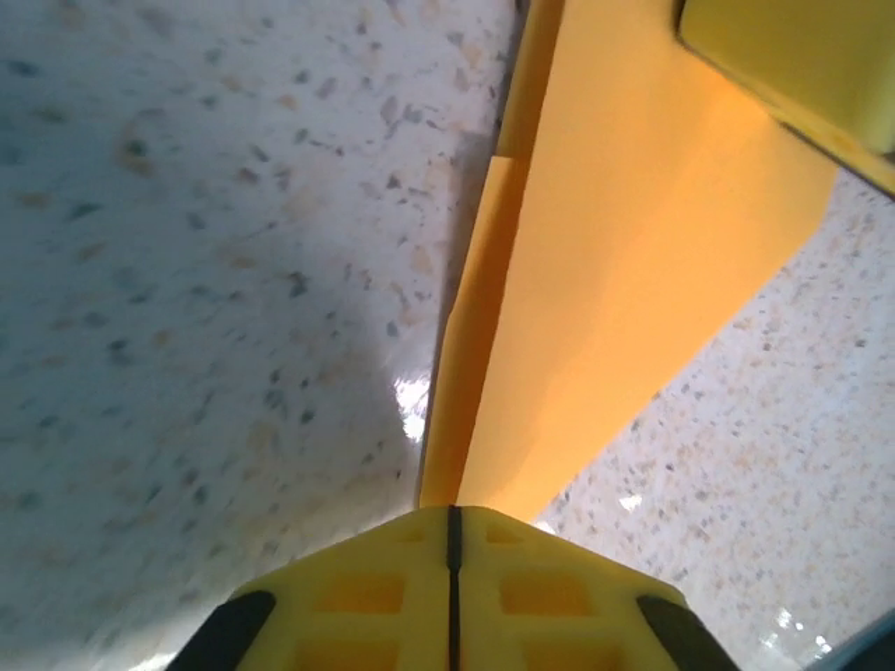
camera view, up or down, to get the fingers pointed at the paper at (629, 281) -> up
If I'm looking through this camera, how far away is the paper at (629, 281) (inches)? A rough figure will do. Just the number. -> 4
The paper at (629, 281) is on the left or the right of the end effector? -> right
